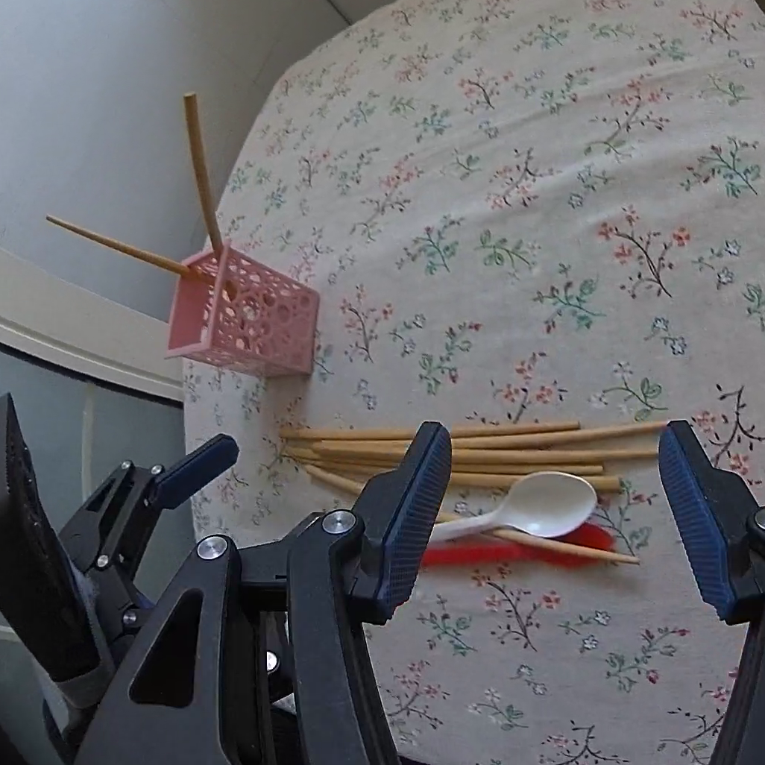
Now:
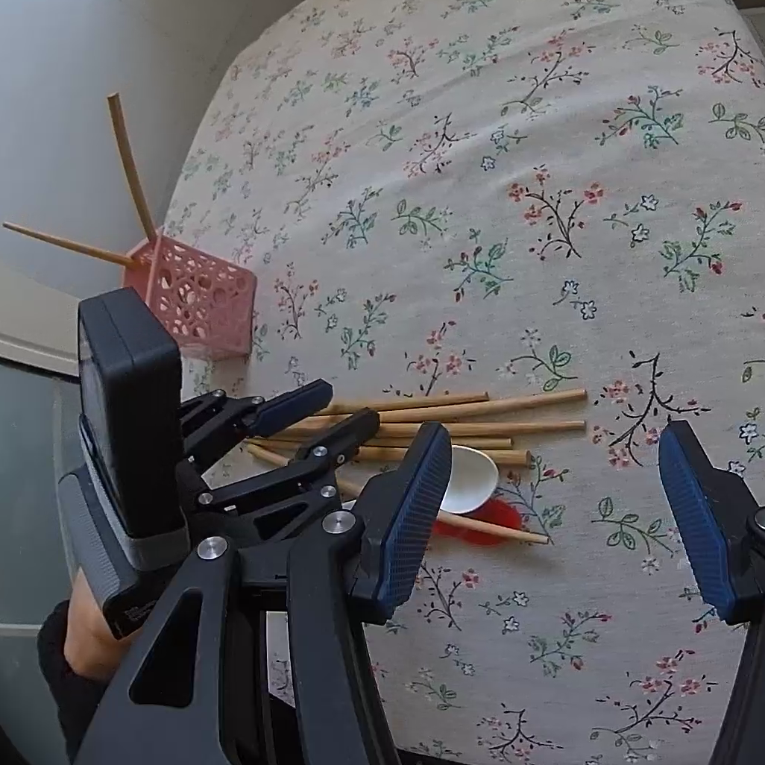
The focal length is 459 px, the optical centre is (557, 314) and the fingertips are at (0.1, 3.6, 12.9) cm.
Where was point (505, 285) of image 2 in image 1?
[597, 320]
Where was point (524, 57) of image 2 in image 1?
[604, 98]
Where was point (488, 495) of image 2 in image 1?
[582, 519]
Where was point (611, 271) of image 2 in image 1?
[699, 310]
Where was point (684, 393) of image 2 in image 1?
out of view
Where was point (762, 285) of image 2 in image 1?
out of view
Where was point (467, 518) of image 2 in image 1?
[552, 540]
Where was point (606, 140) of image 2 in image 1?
[691, 187]
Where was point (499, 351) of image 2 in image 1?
[592, 382]
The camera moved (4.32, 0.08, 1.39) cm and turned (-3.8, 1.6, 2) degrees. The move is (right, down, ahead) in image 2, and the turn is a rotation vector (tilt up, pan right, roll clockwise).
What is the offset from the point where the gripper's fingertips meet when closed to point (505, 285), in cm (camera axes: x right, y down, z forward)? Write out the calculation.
Same point in image 1: (597, 320)
Lens distortion: small
Corrected for the turn = (597, 320) rotated by (3.8, -1.6, -2) degrees = (584, 288)
Disparity in x = 584 - 505 = 79 px
Pixels from centre = 584 - 557 = 27 px
Depth = (focal length · move right - pixels from centre · move ahead) / disparity = (459 · 4.32 - 27 · 1.39) / 79 = (1982.88 - 37.53) / 79 = 1945.35 / 79 = 24.6 cm
Right of the camera = (x - centre x) · depth / focal length = (505 - 557) · 24.6 / 459 = -2.8 cm
Down from the camera = (y - centre y) · depth / focal length = (285 - 314) · 24.6 / 459 = -1.6 cm
From the fingertips = (right, down, depth) - fingertips = (-2.8, -1.6, 24.6) - (0.1, 3.6, 12.9) = (-2.9, -5.2, 11.7) cm
Would closing now pinch that exact spot? no
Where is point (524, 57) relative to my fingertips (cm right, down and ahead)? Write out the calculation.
Same point in image 1: (604, 98)
Lens distortion: too large to triangulate
Estimated depth ≈ 28.6 cm
Right of the camera ≈ -2.3 cm
Down from the camera ≈ -18.2 cm
From the fingertips = (right, down, depth) - fingertips = (-2.3, -18.2, 28.6) - (0.1, 3.6, 12.9) = (-2.4, -21.8, 15.7) cm
Would closing now pinch that exact spot? no
